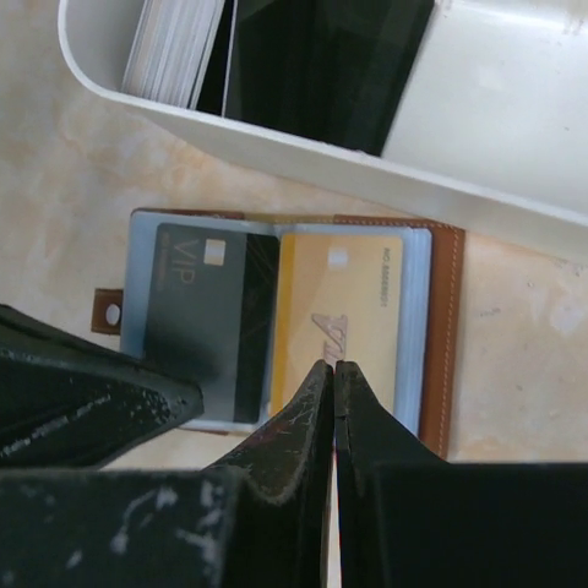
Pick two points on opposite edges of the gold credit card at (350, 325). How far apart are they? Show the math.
Actual size ≈ 5.3 cm
Edges: (276, 321), (397, 328)
Size in pixels = √((397 - 276)² + (328 - 321)²) = 121 px
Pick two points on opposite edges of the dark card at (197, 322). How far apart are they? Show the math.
Actual size ≈ 5.5 cm
Edges: (147, 317), (271, 331)
Size in pixels = √((271 - 147)² + (331 - 317)²) = 125 px
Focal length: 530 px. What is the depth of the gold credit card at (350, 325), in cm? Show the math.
Distance = focal length × actual size / size in pixels = 530 × 5.3 / 121 = 23.2 cm
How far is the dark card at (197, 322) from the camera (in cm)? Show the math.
Distance = focal length × actual size / size in pixels = 530 × 5.5 / 125 = 23.3 cm
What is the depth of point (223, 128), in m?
0.170
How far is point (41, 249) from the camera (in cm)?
27.7
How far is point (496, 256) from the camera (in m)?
0.224
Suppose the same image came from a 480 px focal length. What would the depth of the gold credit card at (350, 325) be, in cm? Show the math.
Distance = focal length × actual size / size in pixels = 480 × 5.3 / 121 = 21.0 cm
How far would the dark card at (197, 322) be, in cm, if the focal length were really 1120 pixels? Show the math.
Distance = focal length × actual size / size in pixels = 1120 × 5.5 / 125 = 49.3 cm
